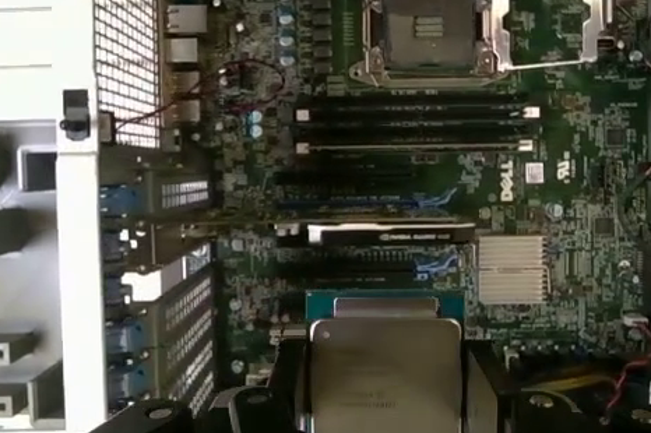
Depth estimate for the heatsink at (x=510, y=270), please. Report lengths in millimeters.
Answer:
Approximately 359 millimeters.
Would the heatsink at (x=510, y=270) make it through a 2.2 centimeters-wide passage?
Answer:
No.
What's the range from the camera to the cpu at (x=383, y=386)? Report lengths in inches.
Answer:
Approximately 6.1 inches.
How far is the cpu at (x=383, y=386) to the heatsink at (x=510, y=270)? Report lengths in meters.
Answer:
Approximately 0.226 meters.
